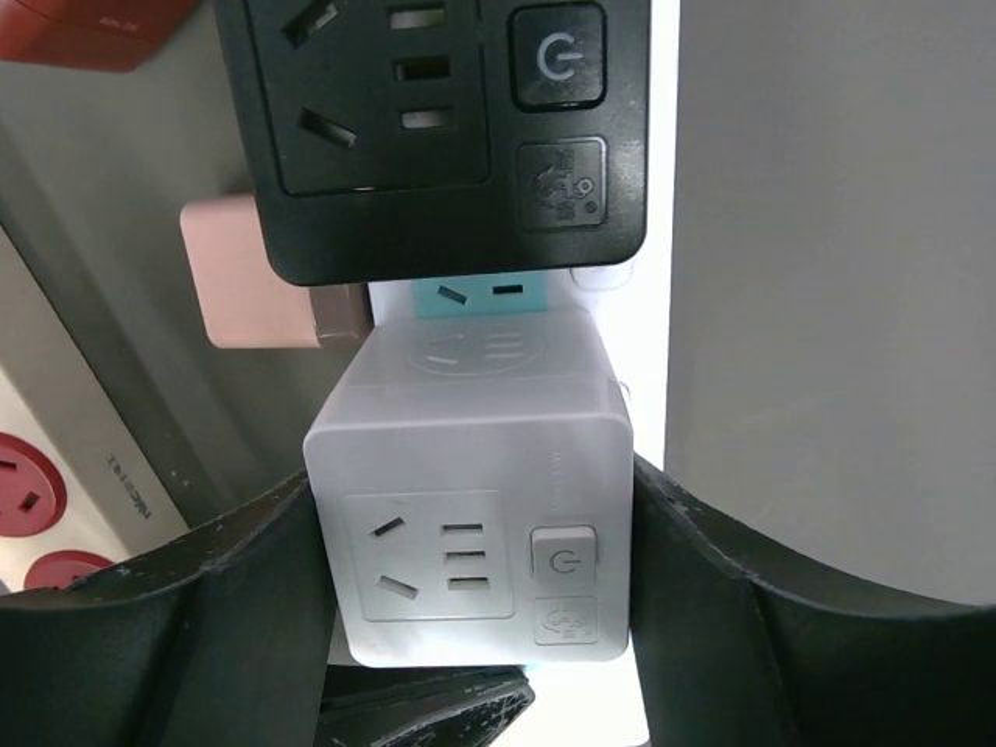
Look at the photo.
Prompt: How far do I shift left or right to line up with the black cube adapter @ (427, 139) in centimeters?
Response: 0.6 to the left

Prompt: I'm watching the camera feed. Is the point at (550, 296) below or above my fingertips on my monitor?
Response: above

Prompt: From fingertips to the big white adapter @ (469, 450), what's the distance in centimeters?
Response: 4.3

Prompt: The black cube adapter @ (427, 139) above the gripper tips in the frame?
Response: yes

